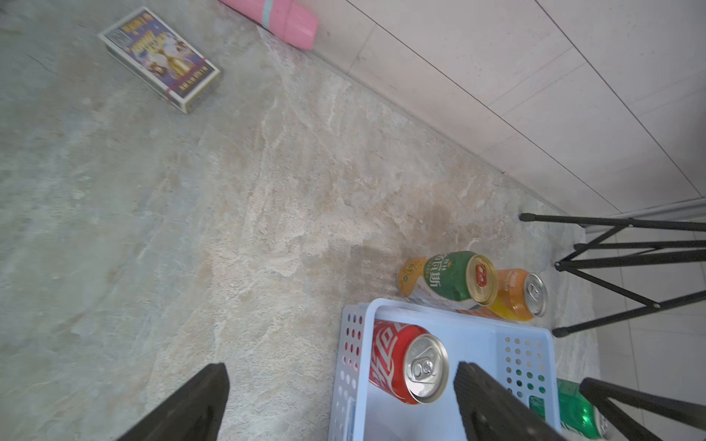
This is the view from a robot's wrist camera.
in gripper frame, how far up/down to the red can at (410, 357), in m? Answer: Down 0.100m
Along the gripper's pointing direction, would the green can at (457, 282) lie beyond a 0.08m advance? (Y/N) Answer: Y
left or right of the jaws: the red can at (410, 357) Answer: Right
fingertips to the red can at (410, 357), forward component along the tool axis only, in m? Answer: 0.082m
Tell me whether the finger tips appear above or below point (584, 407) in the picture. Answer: Above
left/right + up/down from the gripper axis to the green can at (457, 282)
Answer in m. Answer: Right 0.126m, down 0.082m
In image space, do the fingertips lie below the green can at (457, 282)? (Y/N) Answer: Y
